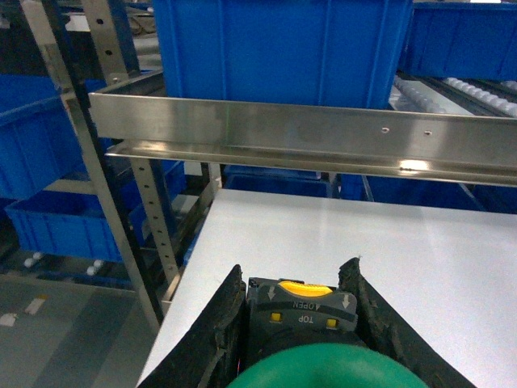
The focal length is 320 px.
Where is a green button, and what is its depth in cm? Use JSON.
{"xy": [311, 366], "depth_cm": 5.9}
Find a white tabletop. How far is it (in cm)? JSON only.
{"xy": [339, 234], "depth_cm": 51.2}
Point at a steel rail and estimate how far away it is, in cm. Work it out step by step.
Position in the image: (307, 133)
Edge pixels: (301, 169), (305, 105)
Span in the image = sqrt((305 - 301)**2 + (169 - 105)**2) = 64 px
Actual span ~ 10.1 cm
Depth = focal length * actual span / span in the image = 320 * 10.1 / 64 = 50.5 cm
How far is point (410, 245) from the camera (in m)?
0.496
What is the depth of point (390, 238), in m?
0.508
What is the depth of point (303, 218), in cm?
54.1
